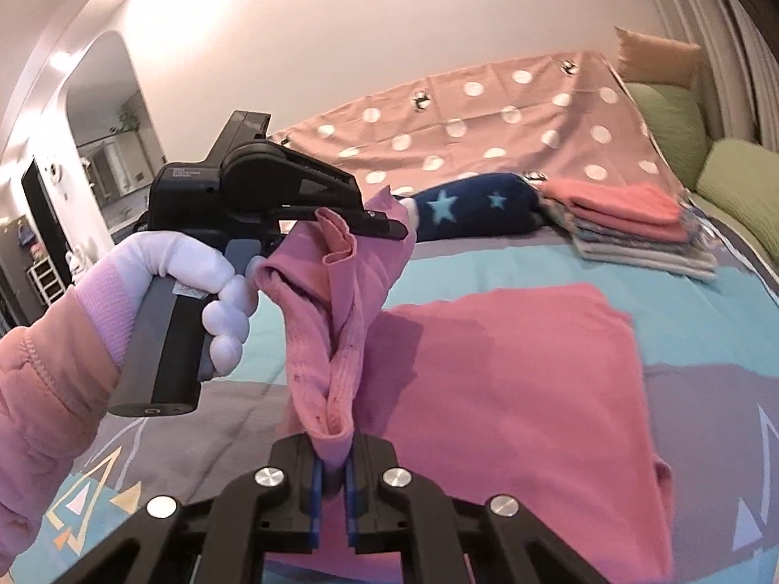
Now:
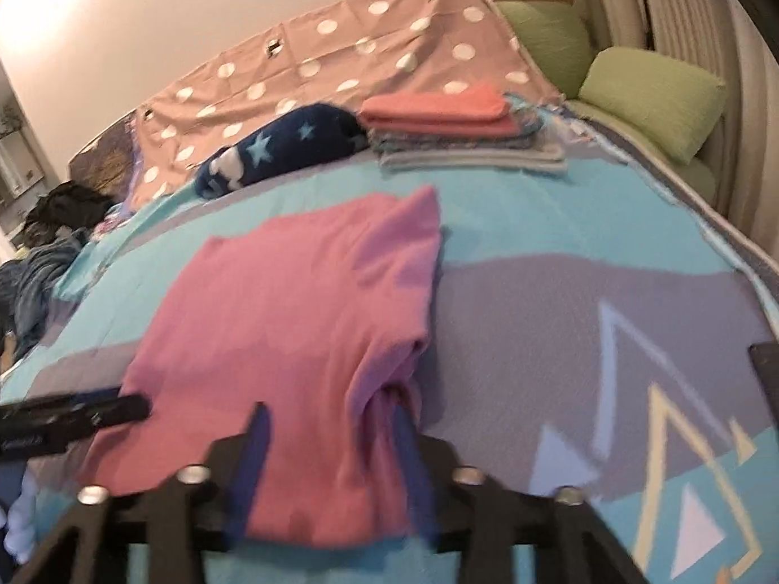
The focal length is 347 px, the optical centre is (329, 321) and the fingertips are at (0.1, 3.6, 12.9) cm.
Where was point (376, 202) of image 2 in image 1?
[589, 292]
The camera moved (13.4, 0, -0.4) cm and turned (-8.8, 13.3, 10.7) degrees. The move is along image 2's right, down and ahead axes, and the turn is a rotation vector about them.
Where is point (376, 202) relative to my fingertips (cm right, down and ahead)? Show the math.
In image 1: (589, 292)
Lens distortion: too large to triangulate
Depth ≈ 29.8 cm
Right of the camera ≈ 4.2 cm
Down from the camera ≈ -10.7 cm
Offset = (right, down, depth) - fingertips = (4.2, -10.7, 29.8) - (0.1, 3.6, 12.9) = (4.1, -14.3, 16.9) cm
Would the fingertips close on that exact spot? no
